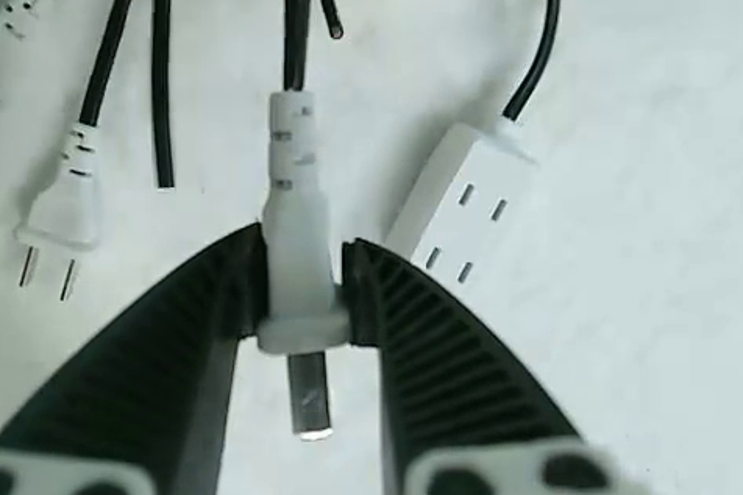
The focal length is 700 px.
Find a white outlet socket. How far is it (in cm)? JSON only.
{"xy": [462, 211], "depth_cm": 20.8}
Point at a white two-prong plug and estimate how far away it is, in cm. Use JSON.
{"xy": [292, 197], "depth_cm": 12.9}
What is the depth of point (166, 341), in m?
0.100
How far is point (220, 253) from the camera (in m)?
0.123
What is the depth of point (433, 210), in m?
0.209
